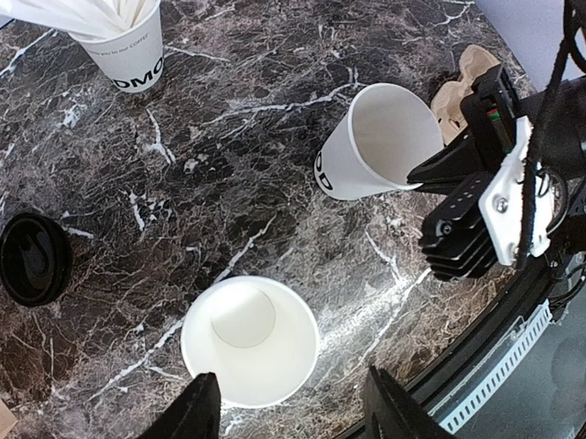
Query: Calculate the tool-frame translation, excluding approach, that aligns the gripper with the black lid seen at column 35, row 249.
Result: 0.249 metres to the left and 0.036 metres down
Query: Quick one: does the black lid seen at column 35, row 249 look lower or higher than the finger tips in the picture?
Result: Higher
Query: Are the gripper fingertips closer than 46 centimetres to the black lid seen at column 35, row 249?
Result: Yes
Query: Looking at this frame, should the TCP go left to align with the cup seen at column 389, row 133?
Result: No
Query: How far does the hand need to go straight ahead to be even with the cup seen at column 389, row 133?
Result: 0.217 metres
